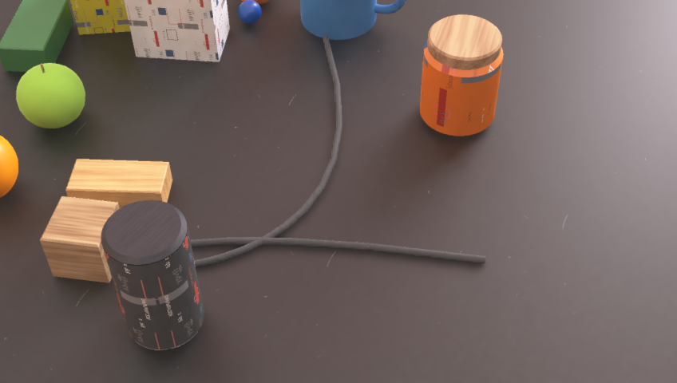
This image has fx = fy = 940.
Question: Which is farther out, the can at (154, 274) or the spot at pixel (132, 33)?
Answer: spot at pixel (132, 33)

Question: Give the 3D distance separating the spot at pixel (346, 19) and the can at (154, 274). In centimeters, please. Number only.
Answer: 45.5

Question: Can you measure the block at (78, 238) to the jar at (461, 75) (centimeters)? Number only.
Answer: 38.4

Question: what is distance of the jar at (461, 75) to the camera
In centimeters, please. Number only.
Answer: 90.2

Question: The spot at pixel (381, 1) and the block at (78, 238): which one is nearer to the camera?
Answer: block at (78, 238)

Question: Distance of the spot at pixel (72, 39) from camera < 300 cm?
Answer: yes

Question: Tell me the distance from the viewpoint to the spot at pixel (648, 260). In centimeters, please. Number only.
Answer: 85.2

